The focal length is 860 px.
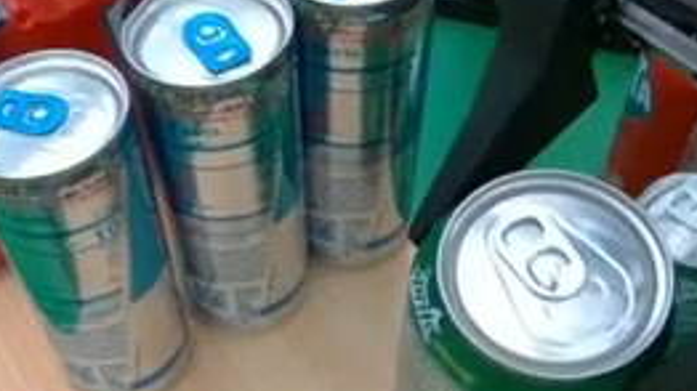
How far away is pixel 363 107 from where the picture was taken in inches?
11.81

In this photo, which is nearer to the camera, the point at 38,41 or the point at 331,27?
the point at 331,27

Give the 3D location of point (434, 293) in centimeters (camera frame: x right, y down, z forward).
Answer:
(2.0, 2.4, 21.5)

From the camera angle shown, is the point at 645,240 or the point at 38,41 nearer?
the point at 645,240

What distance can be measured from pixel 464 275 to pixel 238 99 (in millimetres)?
86

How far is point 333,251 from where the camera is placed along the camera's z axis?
357 millimetres

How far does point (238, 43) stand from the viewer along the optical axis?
0.26 m

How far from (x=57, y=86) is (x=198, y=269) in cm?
9.6

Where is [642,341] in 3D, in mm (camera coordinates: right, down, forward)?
(65, 34, 205)

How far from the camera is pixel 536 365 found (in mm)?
202

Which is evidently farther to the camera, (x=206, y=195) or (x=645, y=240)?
(x=206, y=195)

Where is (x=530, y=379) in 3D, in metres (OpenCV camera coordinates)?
(0.041, 0.043, 0.204)

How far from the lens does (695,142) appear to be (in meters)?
0.52

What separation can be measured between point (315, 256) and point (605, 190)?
16.0 centimetres

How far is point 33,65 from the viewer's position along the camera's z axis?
0.816ft

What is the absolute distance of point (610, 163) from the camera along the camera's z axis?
574mm

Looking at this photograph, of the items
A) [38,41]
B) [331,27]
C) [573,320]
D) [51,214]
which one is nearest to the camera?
[573,320]

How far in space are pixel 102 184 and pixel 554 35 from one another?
0.13m

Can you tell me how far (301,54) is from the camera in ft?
0.94

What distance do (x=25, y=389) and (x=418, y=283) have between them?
186mm

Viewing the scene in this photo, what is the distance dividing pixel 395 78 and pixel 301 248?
2.93 inches

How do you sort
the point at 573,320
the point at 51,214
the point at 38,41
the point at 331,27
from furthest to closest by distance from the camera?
the point at 38,41 > the point at 331,27 > the point at 51,214 > the point at 573,320

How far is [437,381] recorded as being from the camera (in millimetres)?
225
